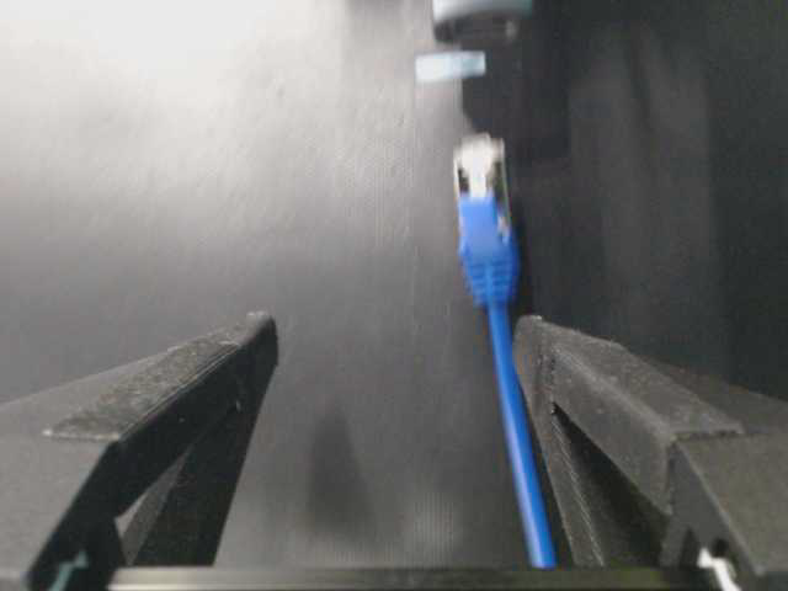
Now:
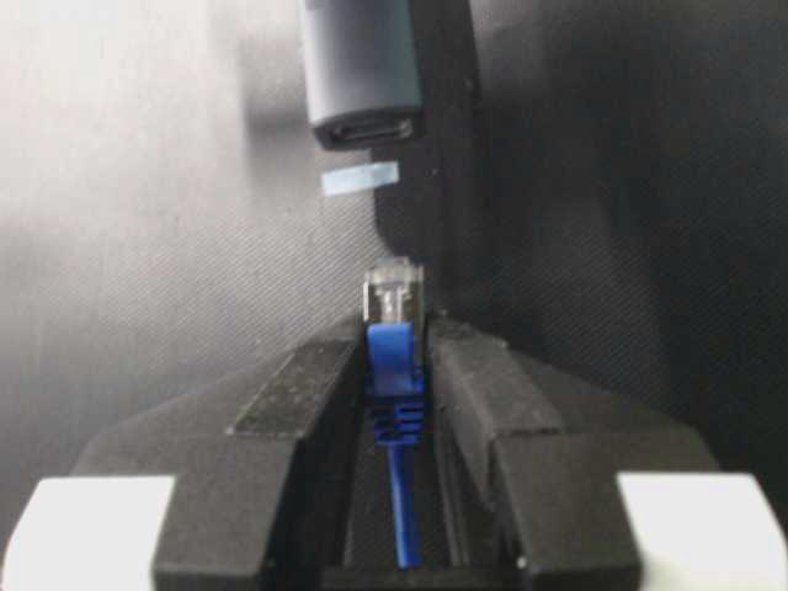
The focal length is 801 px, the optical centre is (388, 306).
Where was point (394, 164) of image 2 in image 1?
[482, 54]
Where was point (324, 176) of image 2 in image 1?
[417, 60]
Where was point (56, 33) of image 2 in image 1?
out of view
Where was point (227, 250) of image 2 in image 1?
[324, 125]
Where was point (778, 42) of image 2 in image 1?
out of view
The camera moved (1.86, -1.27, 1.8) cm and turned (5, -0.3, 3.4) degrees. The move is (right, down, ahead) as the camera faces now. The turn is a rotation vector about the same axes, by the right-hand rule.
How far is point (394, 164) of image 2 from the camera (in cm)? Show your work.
Same point in image 1: (482, 54)
Lens distortion: small
With the camera's turn undone = (482, 54) rotated by (-5, 0.3, -3.4) degrees = (471, 124)
Shift in x = 471 - 394 = 77 px
Pixels from centre = 471 - 388 = 83 px
Depth = (focal length * move right - pixels from centre * move ahead) / shift = (801 * 1.86 - 83 * 1.8) / 77 = (1489.86 - 149.4) / 77 = 1340.46 / 77 = 17.4 cm
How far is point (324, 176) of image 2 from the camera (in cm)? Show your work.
Same point in image 1: (417, 60)
Lens distortion: small
With the camera's turn undone = (417, 60) rotated by (-5, 0.3, -3.4) degrees = (408, 133)
Shift in x = 408 - 324 = 84 px
Pixels from centre = 408 - 388 = 20 px
Depth = (focal length * move right - pixels from centre * move ahead) / shift = (801 * 1.86 - 20 * 1.8) / 84 = (1489.86 - 36) / 84 = 1453.86 / 84 = 17.3 cm
